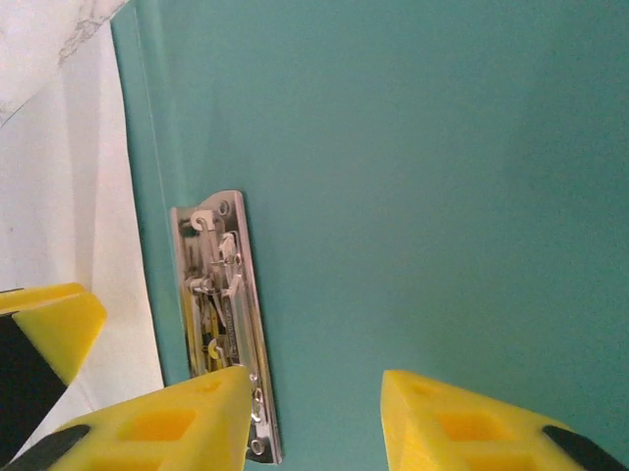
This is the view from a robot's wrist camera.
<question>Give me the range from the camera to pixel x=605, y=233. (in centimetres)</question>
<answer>Pixel x=605, y=233 sits about 8 cm away.</answer>
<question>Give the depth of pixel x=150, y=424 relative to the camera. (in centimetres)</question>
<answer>The depth is 7 cm.</answer>
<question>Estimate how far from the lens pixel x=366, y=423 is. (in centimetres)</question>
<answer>About 11 cm.</answer>
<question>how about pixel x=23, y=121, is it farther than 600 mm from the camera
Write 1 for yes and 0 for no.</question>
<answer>0</answer>
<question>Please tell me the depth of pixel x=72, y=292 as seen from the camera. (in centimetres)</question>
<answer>Depth: 23 cm.</answer>
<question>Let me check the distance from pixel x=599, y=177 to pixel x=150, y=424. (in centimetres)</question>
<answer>Around 10 cm, point to point.</answer>
